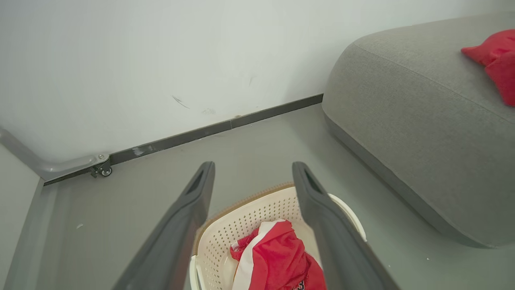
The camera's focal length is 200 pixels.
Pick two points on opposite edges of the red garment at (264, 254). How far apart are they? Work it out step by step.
Physical span ~ 18.1 cm
Edges: (231, 254), (308, 254)
Span in pixels = 308 - 231 = 77 px
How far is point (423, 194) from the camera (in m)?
0.449
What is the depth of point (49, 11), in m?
0.411
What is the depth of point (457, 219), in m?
0.391
